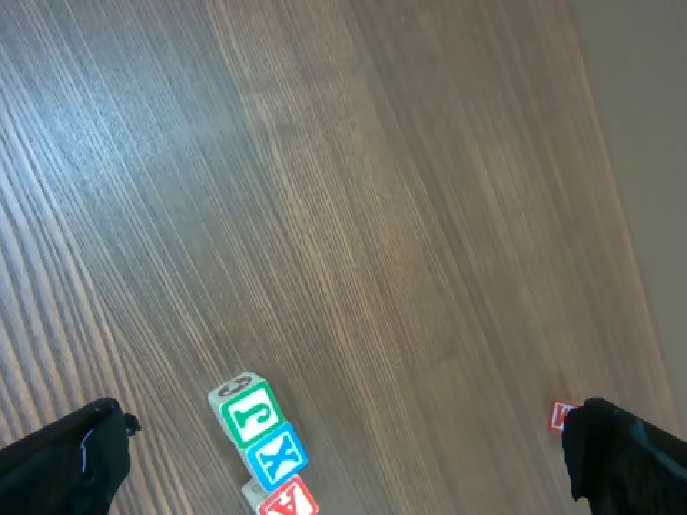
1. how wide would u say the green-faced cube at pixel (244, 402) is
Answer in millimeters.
around 32 millimeters
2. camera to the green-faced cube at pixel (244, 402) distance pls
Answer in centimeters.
around 25.7 centimeters
